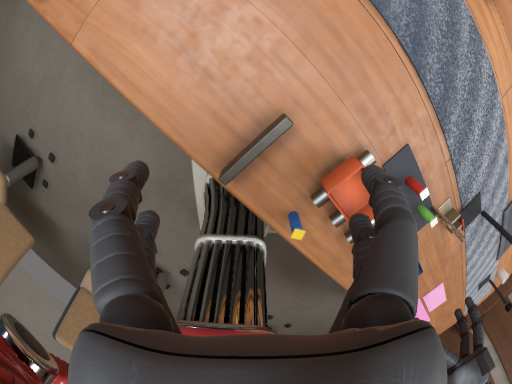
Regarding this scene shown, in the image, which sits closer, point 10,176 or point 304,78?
point 304,78

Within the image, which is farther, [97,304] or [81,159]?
[81,159]

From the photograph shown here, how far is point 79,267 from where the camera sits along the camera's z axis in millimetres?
1774

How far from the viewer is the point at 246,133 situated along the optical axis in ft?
1.399

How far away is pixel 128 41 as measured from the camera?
0.321 metres

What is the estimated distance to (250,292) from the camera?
55.3cm

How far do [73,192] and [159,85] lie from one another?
159.3 cm

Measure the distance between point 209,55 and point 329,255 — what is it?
1.909 ft

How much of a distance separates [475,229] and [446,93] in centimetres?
62.9

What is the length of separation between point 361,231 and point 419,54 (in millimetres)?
481

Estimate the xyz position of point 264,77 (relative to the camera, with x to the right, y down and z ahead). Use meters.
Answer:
(0.016, -0.214, 0.373)

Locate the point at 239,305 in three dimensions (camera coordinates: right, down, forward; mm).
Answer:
(-42, 291, 511)

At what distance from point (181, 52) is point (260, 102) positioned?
0.609ft

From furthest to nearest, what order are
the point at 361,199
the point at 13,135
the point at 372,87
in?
1. the point at 13,135
2. the point at 361,199
3. the point at 372,87

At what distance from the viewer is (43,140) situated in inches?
43.45

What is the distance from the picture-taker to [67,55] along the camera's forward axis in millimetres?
844

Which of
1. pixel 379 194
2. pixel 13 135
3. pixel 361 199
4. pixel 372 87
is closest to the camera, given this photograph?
pixel 379 194

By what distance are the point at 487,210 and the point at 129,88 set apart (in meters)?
1.241

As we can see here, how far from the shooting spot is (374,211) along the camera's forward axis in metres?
0.091

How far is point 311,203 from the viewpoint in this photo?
50.5 cm

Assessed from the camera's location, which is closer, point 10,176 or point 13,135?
point 10,176

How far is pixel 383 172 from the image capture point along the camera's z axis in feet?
0.371

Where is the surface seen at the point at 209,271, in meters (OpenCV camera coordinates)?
(-0.137, 0.235, 0.610)
